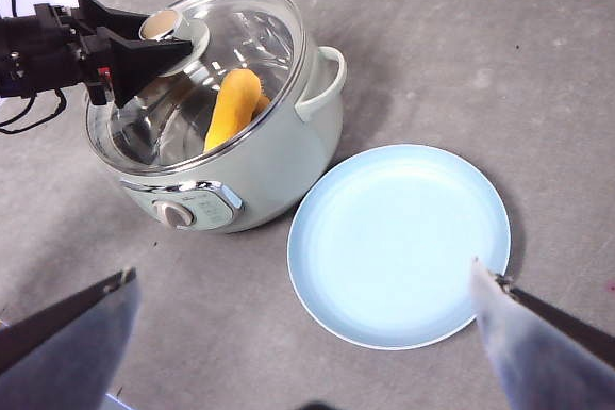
[request] The plate located at (397, 243) vs. the corn: which is farther from the gripper fingertips?
[reply] corn
[request] Lateral alignment with the steamer: which direction should the gripper move?
[reply] left
[request] To get to the plate located at (397, 243), what vertical direction in the photo does the steamer need to move in?
[reply] down
